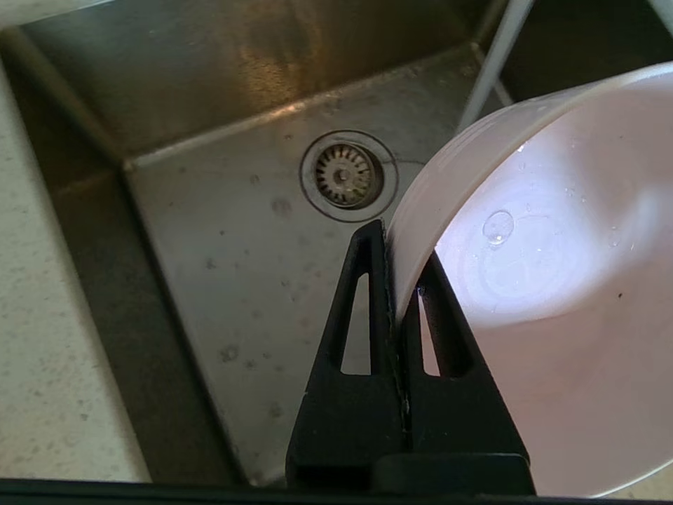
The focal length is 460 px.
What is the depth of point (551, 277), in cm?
16.9
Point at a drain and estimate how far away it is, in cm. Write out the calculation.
Location: (347, 172)
Edges: (300, 176), (397, 176)
Size in pixels = 397 - 300 = 97 px
Actual size ≈ 11.3 cm
Depth = focal length × actual size / size in pixels = 460 × 11.3 / 97 = 53.6 cm
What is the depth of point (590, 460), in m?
0.144
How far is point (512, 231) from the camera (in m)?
0.163
